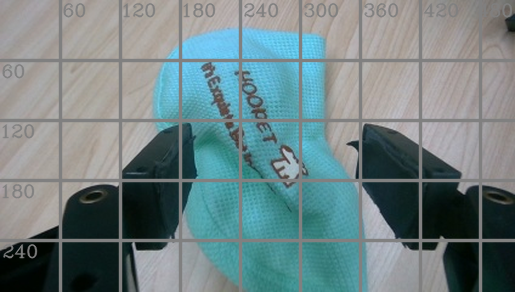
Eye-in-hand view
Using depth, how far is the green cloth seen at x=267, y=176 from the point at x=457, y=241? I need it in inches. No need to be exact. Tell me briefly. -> Looks like 3 in.
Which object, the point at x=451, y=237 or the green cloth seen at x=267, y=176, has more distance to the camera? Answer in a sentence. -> The green cloth seen at x=267, y=176, it's more distant.
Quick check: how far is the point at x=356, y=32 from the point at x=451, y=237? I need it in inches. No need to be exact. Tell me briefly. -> About 7 in apart.
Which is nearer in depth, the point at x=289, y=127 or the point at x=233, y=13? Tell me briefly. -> Going with the point at x=289, y=127.
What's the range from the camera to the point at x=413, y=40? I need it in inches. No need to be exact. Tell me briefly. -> About 8 in.
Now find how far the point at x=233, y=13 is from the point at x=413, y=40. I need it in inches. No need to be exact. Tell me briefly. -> Roughly 6 in in a straight line.
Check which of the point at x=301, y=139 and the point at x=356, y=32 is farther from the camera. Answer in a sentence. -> The point at x=356, y=32 is further away.
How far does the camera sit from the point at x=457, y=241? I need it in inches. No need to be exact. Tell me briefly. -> Approximately 3 in.
